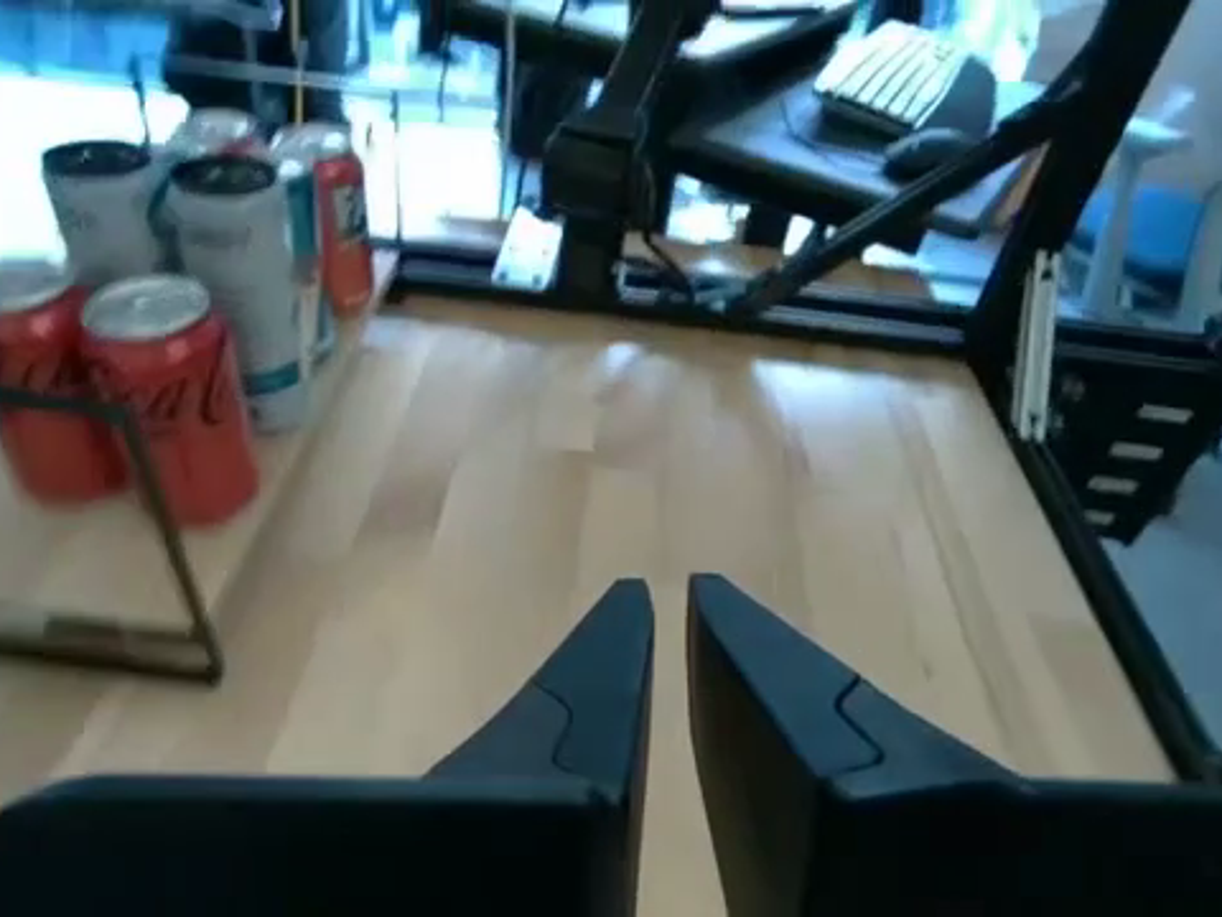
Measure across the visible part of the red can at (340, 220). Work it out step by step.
True span ~ 12.8 cm
Edge pixels: (331, 131), (351, 313)
Span in the image = sqrt((351 - 331)**2 + (313 - 131)**2) = 183 px
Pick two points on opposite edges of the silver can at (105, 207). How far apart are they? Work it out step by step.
True span ~ 4.8 cm
Edge pixels: (56, 220), (153, 196)
Span in the image = sqrt((153 - 56)**2 + (220 - 196)**2) = 100 px
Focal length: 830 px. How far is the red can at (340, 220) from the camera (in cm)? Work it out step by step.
Depth = focal length * true span / span in the image = 830 * 12.8 / 183 = 58.1 cm
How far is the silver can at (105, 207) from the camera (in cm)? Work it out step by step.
Depth = focal length * true span / span in the image = 830 * 4.8 / 100 = 39.8 cm
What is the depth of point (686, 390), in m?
0.66
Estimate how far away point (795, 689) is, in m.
0.07
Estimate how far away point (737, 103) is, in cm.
100.7
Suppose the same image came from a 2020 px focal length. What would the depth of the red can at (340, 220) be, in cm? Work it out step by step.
Depth = focal length * true span / span in the image = 2020 * 12.8 / 183 = 141.3 cm
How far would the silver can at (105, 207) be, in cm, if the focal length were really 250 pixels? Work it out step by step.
Depth = focal length * true span / span in the image = 250 * 4.8 / 100 = 12.0 cm
